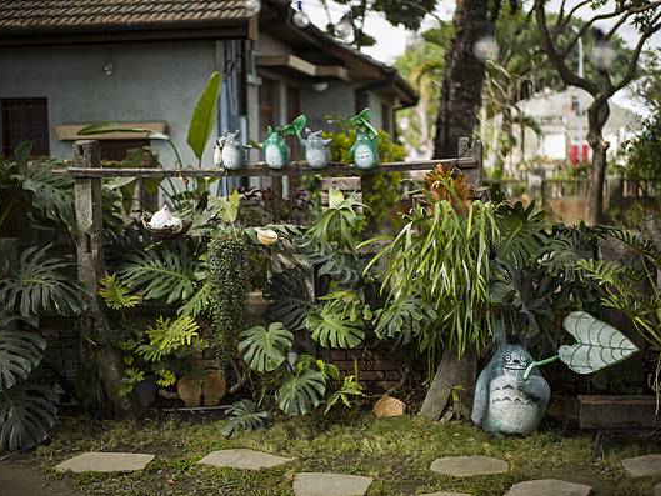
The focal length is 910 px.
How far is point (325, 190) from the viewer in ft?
21.3

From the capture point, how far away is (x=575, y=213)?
18.5 m

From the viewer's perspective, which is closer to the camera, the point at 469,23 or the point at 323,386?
the point at 323,386

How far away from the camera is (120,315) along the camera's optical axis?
6.25 metres

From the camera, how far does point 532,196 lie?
19.2m

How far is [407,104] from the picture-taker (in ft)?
70.3

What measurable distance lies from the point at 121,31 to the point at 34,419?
19.7 feet

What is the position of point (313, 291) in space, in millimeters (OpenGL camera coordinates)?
(-117, -291, -6069)

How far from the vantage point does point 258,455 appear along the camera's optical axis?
5.22m

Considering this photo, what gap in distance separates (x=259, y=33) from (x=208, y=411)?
7.36m

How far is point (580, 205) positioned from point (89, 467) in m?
15.0

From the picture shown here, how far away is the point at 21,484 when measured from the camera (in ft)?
16.1

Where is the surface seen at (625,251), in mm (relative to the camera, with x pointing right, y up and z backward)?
(1865, -24, -5793)

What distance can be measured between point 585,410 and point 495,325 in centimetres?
73

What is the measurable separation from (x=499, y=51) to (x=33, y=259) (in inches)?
1086

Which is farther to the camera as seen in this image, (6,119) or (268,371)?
(6,119)

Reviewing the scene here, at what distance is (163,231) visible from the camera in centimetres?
608

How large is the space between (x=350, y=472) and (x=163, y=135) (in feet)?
21.3

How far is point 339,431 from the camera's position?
5.63 m

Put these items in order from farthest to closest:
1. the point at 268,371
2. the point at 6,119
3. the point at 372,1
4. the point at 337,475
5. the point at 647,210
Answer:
the point at 372,1 → the point at 647,210 → the point at 6,119 → the point at 268,371 → the point at 337,475

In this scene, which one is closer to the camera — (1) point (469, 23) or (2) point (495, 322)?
(2) point (495, 322)

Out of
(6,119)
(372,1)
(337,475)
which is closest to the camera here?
(337,475)

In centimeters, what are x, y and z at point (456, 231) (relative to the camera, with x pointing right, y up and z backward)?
(74, 9, -532)
